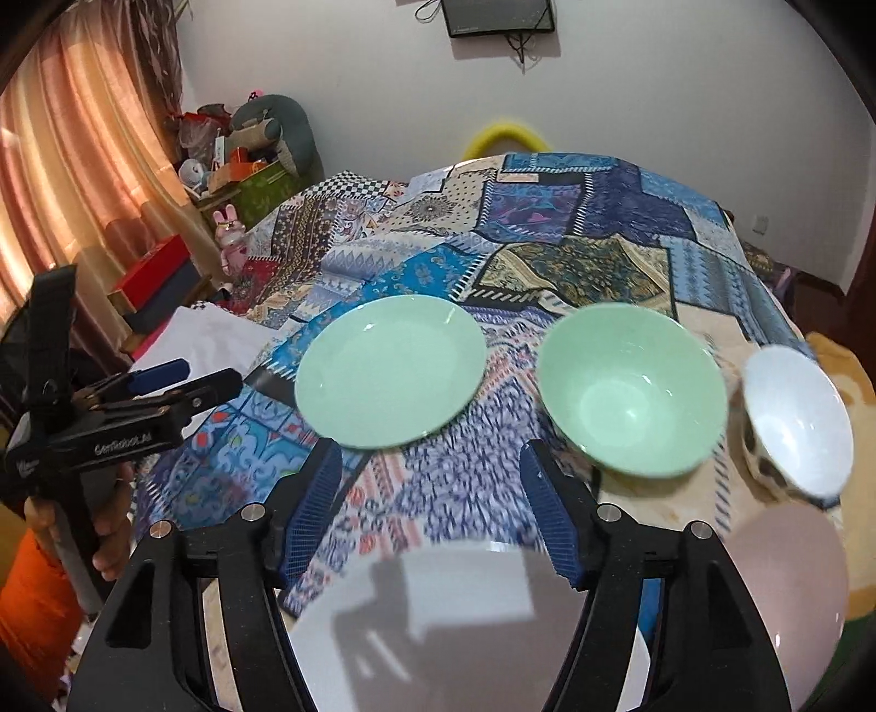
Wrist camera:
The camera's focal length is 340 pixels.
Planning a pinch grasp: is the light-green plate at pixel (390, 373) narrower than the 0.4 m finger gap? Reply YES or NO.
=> YES.
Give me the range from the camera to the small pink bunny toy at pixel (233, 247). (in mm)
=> 822 mm.
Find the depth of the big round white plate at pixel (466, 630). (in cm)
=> 13.9 cm.
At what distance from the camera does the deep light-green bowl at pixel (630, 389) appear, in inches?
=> 9.2 in.
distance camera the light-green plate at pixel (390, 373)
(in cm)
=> 31.1 cm.
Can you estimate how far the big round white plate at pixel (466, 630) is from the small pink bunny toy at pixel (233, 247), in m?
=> 1.020 m.
